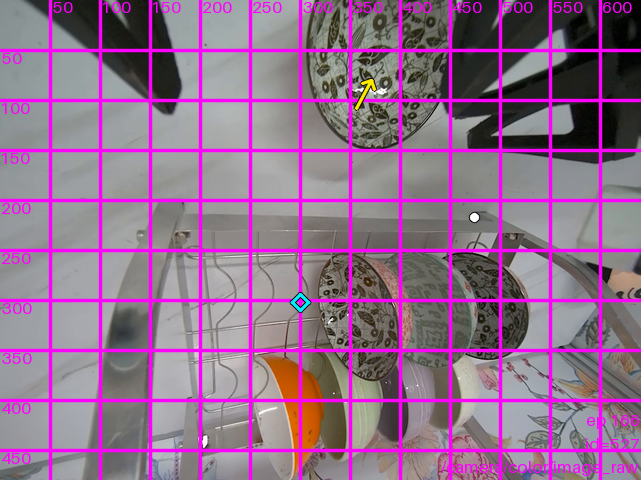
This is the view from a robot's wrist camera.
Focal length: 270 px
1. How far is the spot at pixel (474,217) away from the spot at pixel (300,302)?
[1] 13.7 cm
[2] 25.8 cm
2
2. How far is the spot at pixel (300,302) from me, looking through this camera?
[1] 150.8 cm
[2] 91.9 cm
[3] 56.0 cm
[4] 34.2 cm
4
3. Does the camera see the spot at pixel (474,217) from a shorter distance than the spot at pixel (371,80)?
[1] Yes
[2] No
2
